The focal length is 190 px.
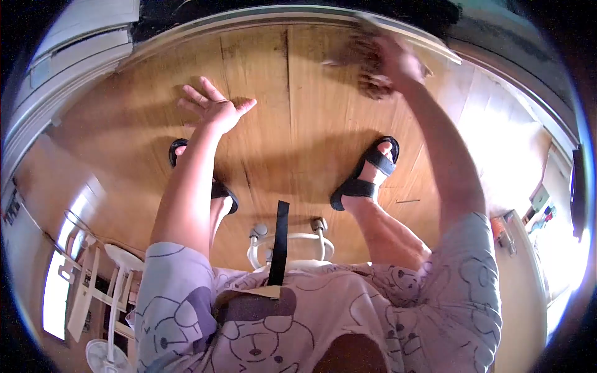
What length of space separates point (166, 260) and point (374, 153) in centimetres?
48.3

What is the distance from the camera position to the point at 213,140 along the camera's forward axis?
29.4cm

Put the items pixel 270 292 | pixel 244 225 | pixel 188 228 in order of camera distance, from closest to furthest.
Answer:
pixel 188 228
pixel 270 292
pixel 244 225

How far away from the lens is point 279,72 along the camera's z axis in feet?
1.049

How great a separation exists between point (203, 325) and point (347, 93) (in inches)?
18.11

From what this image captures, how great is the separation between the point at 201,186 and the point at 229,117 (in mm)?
150

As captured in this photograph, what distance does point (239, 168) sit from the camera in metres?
0.496

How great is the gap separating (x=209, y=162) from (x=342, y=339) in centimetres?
30.2

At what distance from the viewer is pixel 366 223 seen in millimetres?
419

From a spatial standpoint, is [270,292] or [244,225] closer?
[270,292]

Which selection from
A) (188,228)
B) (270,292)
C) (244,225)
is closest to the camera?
(188,228)

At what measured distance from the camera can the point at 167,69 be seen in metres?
0.279

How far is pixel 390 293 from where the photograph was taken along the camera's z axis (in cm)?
24.9

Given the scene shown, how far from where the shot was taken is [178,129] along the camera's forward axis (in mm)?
378

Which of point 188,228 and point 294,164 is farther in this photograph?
point 294,164

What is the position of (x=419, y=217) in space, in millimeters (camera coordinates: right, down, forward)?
(577, 108, 744)

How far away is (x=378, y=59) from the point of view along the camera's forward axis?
0.892 feet

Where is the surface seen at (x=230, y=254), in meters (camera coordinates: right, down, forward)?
(-0.341, 0.324, 0.961)

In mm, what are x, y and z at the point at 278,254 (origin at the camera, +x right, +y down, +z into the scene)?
(-34, 132, 406)

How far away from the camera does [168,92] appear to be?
0.312m

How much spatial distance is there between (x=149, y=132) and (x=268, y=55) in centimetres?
33.9

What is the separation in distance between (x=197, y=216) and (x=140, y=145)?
34.0 centimetres
